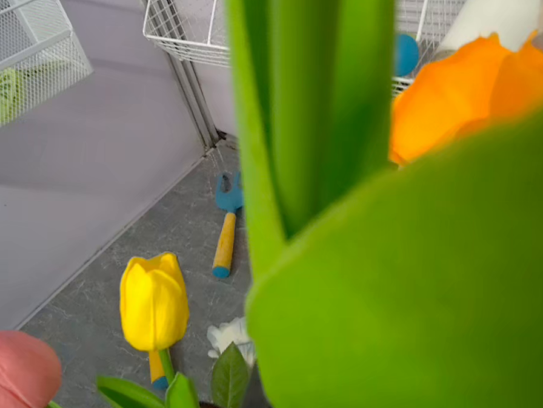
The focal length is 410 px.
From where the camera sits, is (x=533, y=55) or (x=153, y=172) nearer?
(x=533, y=55)

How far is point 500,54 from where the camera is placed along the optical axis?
0.113 meters

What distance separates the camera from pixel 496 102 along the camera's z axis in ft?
0.361

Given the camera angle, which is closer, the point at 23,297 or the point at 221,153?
the point at 23,297

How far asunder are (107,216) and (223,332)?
0.333 m

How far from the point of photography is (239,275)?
59.9 cm

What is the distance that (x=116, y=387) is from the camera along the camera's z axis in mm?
250

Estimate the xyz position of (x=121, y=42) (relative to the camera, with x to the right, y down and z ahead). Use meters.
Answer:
(-0.254, -0.258, 0.672)

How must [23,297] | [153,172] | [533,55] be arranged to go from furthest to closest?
[153,172] → [23,297] → [533,55]

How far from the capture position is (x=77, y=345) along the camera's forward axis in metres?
0.592

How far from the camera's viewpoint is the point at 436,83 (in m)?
0.118

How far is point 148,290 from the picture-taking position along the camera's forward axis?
0.674 feet

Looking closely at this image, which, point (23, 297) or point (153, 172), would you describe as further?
point (153, 172)

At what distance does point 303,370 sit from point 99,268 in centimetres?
67.5

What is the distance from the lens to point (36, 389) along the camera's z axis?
0.199 m

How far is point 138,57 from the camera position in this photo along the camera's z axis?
0.703 m

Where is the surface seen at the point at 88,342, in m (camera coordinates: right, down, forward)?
(-0.249, 0.170, 0.591)

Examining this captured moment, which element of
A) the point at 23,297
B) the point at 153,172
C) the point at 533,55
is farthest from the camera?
the point at 153,172

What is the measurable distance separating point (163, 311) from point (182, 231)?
490mm

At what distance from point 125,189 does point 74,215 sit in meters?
0.095

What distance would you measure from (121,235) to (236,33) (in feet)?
2.286

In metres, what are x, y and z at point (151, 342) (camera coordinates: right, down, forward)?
(-0.058, 0.060, 0.209)

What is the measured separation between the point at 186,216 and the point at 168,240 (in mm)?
51
